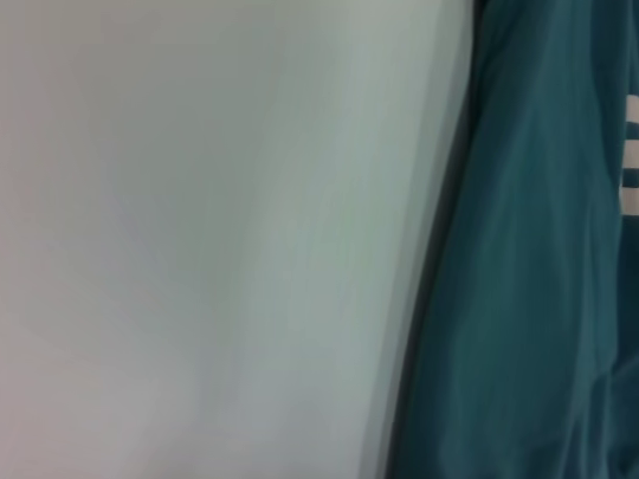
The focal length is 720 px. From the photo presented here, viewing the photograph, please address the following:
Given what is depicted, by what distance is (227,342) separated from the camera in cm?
14.1

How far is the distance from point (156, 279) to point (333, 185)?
56 mm

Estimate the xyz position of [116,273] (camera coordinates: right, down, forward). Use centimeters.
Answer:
(-3.4, 0.6, 12.0)

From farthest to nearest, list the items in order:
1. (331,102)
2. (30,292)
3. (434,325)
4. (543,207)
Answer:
(543,207)
(434,325)
(331,102)
(30,292)

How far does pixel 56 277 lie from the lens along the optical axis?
11.1cm

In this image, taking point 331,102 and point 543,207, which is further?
point 543,207

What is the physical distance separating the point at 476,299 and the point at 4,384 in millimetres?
135

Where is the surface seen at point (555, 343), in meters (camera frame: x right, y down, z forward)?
(0.081, 0.036, 0.248)

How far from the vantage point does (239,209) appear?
0.14m

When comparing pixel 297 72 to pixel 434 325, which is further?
pixel 434 325

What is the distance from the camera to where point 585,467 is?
286 millimetres

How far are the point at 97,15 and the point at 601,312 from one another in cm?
24.6

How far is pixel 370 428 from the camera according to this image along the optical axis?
18.3 centimetres

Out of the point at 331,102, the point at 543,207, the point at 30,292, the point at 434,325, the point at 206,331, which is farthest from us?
the point at 543,207

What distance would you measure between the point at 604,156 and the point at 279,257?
0.651 ft

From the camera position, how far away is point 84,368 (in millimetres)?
115

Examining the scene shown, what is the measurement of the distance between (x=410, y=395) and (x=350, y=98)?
0.08m

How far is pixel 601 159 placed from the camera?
299mm

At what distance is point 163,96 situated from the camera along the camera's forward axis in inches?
5.05

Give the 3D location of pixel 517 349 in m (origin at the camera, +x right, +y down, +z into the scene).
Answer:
(0.064, 0.035, 0.232)

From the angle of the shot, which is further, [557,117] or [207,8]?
[557,117]

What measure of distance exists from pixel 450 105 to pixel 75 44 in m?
0.13

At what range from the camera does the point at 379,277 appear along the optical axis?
0.18 meters
